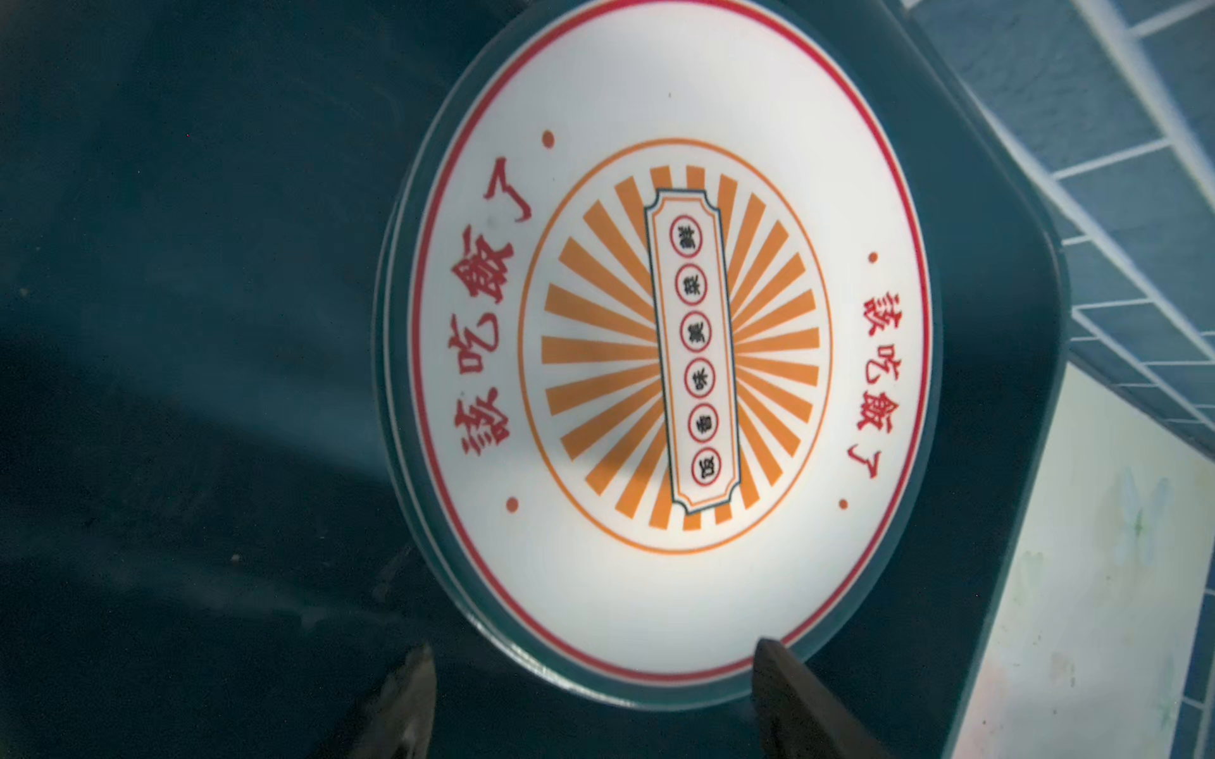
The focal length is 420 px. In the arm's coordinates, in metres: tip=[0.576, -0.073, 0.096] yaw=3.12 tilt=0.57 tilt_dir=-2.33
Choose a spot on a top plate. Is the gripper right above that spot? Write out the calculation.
Top plate: pixel (663, 341)
Where the gripper would land: (563, 627)
Gap right in the image: about 0.035 m
Gap up in the image: about 0.069 m
Image right, in the arm's axes = (cos(yaw), sin(yaw)) = (cos(3.12), sin(3.12)) = (-1.000, 0.022)
Image up, in the arm's axes = (-sin(yaw), cos(yaw)) = (-0.022, -1.000)
Move = gap right * image right + gap up * image up = 0.035 * (-1.000, 0.022) + 0.069 * (-0.022, -1.000) = (-0.037, -0.068) m
Goal = tip + move = (0.576, -0.073) + (-0.037, -0.068) = (0.539, -0.141) m
Length of the move = sqrt((-0.037)^2 + (-0.068)^2) = 0.077 m
Lined up (within 0.02 m)? 0.077 >= 0.02, so no
